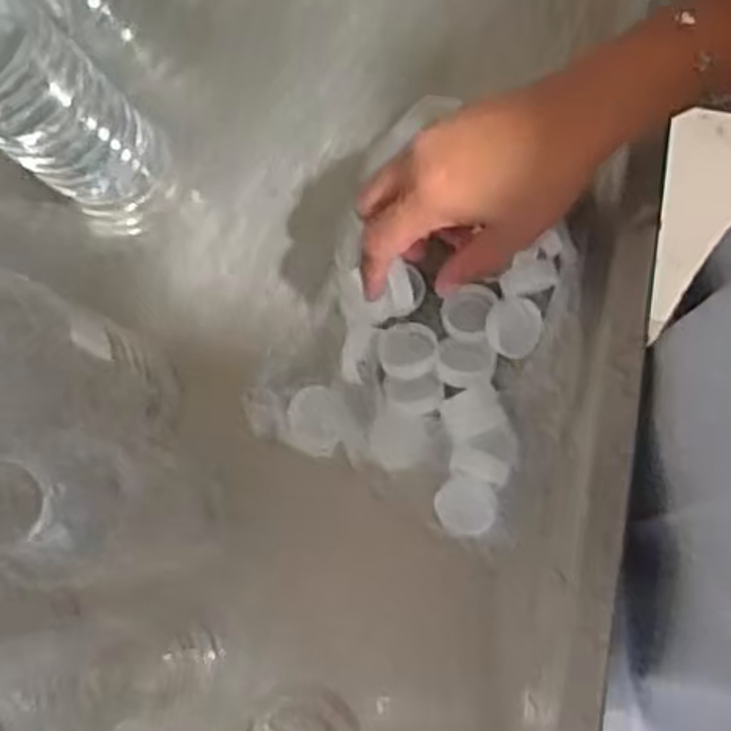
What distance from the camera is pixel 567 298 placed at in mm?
528

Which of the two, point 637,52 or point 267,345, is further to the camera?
point 267,345

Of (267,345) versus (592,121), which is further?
(267,345)

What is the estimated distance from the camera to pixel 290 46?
2.014ft

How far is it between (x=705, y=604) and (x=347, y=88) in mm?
372

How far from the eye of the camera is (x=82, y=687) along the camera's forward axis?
53.9cm

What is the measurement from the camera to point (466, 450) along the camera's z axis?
50.2 cm

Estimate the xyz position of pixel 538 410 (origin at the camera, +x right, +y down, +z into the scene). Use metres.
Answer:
(0.093, 0.023, 0.525)

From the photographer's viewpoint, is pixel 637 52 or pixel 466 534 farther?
pixel 466 534

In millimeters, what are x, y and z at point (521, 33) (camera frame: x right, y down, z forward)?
(96, -203, 592)

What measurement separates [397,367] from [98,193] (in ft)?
0.66

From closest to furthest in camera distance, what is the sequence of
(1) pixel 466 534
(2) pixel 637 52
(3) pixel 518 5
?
1. (2) pixel 637 52
2. (1) pixel 466 534
3. (3) pixel 518 5

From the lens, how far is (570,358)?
0.53 m

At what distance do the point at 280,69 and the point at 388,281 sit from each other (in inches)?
7.36

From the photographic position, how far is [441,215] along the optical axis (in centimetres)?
46.0

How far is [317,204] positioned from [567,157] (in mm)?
168

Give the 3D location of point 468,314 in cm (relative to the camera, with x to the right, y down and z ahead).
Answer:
(5.7, -2.8, 53.6)

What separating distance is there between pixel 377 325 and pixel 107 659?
0.22m

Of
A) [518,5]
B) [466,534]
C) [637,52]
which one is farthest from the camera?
[518,5]

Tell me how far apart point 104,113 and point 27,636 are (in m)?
0.27

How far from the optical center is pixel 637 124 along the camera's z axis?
1.449ft

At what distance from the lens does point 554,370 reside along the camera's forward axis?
0.53 meters

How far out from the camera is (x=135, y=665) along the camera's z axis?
54.8cm
